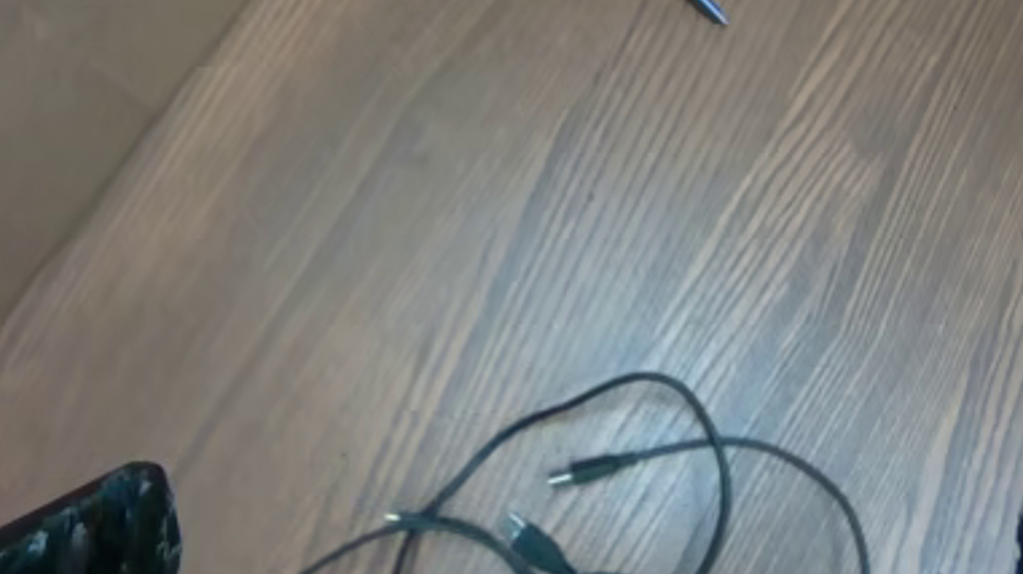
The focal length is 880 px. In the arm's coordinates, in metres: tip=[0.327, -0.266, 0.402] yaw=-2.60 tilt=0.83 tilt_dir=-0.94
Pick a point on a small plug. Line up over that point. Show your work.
Small plug: at (538, 551)
Going straight down, the gripper lands at: (682, 543)
Error right in the image ~ -0.080 m
Error up in the image ~ -0.005 m
Image right, in the arm's axes = (cos(yaw), sin(yaw)) = (cos(-2.60), sin(-2.60)) = (-0.857, -0.516)
Image up, in the arm's axes = (-sin(yaw), cos(yaw)) = (0.516, -0.857)
Move = error right * image right + error up * image up = -0.080 * (-0.857, -0.516) + (-0.005) * (0.516, -0.857) = (0.066, 0.046) m
Target = tip + move = (0.327, -0.266) + (0.066, 0.046) = (0.393, -0.220) m
Distance to move = sqrt(0.066**2 + 0.046**2) = 0.080 m
Already lined up (within 0.02 m)? 0.080 >= 0.02, so no
